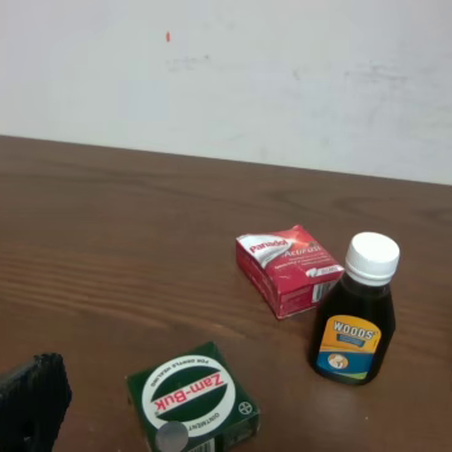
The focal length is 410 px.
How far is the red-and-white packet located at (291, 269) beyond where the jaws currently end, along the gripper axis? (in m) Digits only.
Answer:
0.222
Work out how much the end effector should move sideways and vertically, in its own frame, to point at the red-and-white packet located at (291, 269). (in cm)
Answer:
3.4 right / 11.1 down
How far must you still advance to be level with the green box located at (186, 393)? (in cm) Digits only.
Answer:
10.6
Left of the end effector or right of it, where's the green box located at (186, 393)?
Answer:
left
